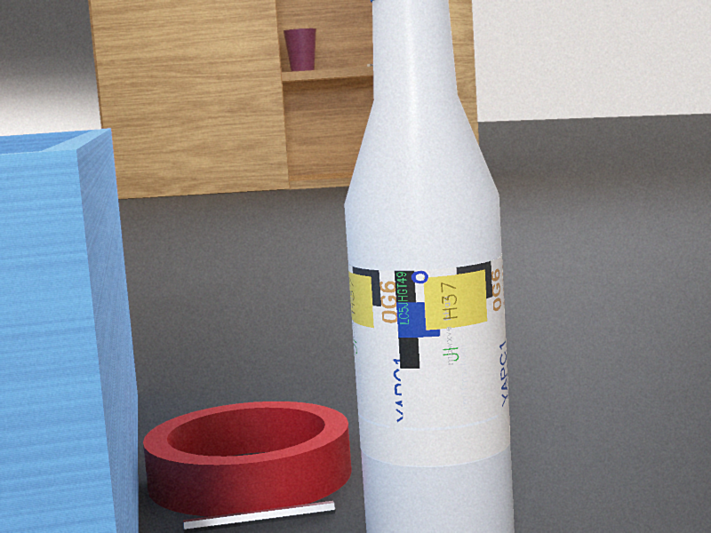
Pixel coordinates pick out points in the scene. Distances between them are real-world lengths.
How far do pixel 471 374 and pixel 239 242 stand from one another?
3.440 feet

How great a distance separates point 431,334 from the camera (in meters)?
0.399

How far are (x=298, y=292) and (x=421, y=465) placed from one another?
2.062 feet

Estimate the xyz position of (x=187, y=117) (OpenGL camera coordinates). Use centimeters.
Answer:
(-34.5, 30.7, -223.4)

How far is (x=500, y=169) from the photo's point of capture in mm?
2432

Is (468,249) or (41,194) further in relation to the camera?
(468,249)

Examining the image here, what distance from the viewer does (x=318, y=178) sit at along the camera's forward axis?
226.1 centimetres

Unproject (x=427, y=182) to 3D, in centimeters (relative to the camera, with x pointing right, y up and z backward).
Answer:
(2.6, 3.0, -39.3)

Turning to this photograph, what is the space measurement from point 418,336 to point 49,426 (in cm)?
15.3

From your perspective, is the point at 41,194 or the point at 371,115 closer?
the point at 41,194

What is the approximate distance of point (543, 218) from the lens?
4.829ft

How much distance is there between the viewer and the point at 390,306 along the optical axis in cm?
40.1

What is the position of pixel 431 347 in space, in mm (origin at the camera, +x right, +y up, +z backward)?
(28, -30, -399)

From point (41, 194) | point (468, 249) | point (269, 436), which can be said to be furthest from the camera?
point (269, 436)

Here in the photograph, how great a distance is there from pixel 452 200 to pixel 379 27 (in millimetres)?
71

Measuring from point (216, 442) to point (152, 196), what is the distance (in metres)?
1.762

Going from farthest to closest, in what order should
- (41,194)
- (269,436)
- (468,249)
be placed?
(269,436), (468,249), (41,194)

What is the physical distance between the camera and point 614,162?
2418 mm

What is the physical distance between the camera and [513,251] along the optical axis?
1.195 m

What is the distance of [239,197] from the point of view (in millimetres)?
2139

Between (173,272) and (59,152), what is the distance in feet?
3.085

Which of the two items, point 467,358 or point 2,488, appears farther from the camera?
point 467,358

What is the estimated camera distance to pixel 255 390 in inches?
27.04
